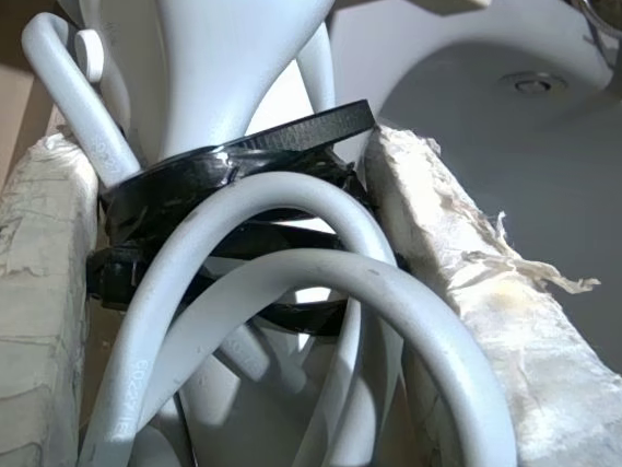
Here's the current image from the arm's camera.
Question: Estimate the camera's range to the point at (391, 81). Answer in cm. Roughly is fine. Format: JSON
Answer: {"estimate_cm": 66}

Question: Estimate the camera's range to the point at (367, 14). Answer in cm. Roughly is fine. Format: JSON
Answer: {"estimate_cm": 63}

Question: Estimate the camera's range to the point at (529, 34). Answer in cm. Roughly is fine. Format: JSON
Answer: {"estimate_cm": 79}

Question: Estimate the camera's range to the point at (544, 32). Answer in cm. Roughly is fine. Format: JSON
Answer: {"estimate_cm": 80}

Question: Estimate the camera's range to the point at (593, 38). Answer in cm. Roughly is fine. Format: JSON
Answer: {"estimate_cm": 85}

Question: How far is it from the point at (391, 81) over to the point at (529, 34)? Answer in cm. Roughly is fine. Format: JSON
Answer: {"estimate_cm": 22}

